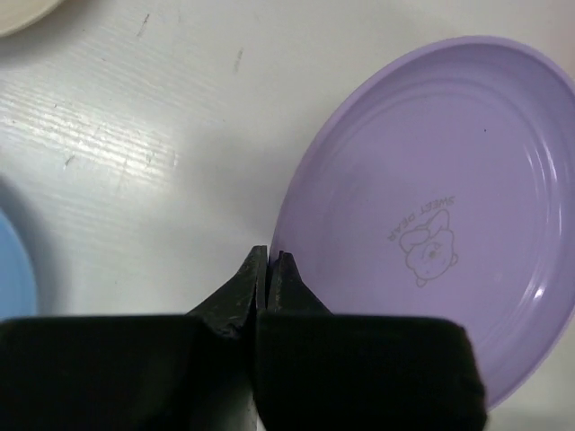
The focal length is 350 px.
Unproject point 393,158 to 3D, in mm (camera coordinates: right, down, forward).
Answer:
(49, -28, 162)

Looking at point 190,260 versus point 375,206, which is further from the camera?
point 190,260

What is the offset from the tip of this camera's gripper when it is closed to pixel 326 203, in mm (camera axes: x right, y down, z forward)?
(24, -24, 9)

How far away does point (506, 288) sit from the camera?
0.209 meters

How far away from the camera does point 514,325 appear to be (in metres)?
0.212

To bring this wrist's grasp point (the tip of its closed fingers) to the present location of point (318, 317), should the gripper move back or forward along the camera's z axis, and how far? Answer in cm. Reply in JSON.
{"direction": "back", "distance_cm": 11.5}

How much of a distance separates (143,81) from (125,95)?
0.61 inches

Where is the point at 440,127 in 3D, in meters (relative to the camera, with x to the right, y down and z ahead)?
(0.072, -0.043, 0.164)

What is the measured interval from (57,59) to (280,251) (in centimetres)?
20.4

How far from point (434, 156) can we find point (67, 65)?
0.231 m

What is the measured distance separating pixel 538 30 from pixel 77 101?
0.402 m

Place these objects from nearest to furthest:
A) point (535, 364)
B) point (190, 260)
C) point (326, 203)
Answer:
point (326, 203) → point (535, 364) → point (190, 260)

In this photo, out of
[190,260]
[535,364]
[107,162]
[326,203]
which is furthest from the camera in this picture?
[190,260]

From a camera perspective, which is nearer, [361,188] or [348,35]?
[361,188]

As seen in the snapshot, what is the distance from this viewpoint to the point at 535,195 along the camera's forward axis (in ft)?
0.645

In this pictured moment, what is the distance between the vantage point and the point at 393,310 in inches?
7.50

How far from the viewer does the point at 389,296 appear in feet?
0.615

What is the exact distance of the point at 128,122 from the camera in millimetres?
240

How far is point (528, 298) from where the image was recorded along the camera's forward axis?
212 mm

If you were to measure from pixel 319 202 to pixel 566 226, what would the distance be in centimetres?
15.7

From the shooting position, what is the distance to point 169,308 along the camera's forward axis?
0.859 ft

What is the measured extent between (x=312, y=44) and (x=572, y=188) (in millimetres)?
198

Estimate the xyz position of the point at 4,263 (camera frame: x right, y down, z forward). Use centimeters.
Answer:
(-17.9, 2.8, 22.0)

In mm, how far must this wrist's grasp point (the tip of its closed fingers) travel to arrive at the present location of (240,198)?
126

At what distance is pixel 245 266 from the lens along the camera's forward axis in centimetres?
12.1

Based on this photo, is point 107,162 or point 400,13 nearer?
point 107,162

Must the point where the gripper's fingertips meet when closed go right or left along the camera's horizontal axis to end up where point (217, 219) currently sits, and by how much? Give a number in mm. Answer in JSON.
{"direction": "left", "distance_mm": 46}
